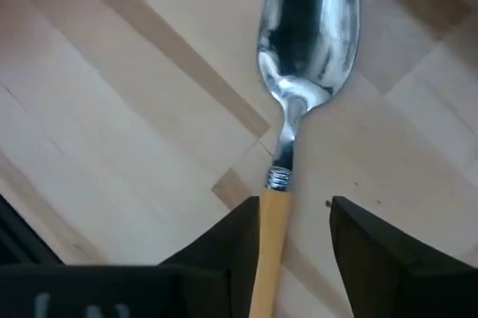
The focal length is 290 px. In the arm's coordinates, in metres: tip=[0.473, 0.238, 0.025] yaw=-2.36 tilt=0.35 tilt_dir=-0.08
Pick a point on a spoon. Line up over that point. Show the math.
Spoon: at (309, 29)
Going straight down, the gripper lands at: (296, 206)
Offset right in the picture ≈ 0.005 m
Offset up in the picture ≈ 0.066 m
Picture right, in the arm's axes = (cos(yaw), sin(yaw)) = (cos(-2.36), sin(-2.36)) = (-0.710, -0.704)
Picture up, in the arm's axes = (-sin(yaw), cos(yaw)) = (0.704, -0.710)
Move = offset right · picture right + offset up · picture up = 0.005 · (-0.710, -0.704) + 0.066 · (0.704, -0.710) = (0.043, -0.050) m
New position = tip + move = (0.473, 0.238) + (0.043, -0.050) = (0.516, 0.188) m
Distance to move = √(0.043² + (-0.050)²) = 0.066 m
Lined up already (within 0.02 m)? 0.066 ≥ 0.02, so no
